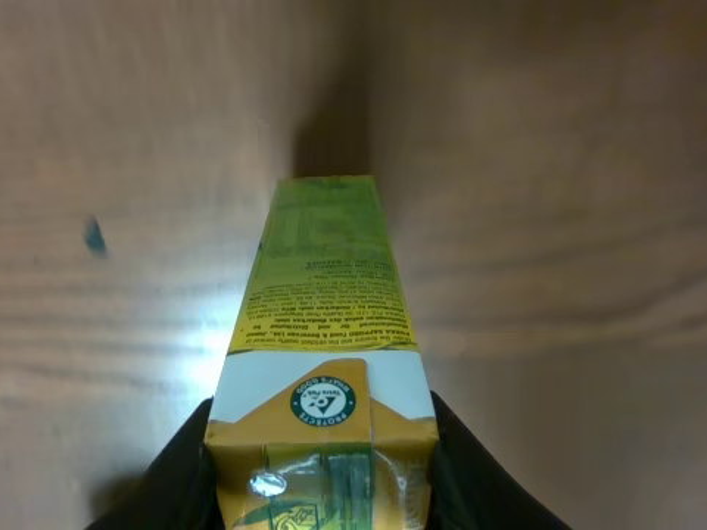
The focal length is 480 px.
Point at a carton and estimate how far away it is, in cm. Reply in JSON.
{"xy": [321, 433], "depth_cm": 7.3}
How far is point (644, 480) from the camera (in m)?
0.25
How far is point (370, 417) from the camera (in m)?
0.07
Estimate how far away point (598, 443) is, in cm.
24.8
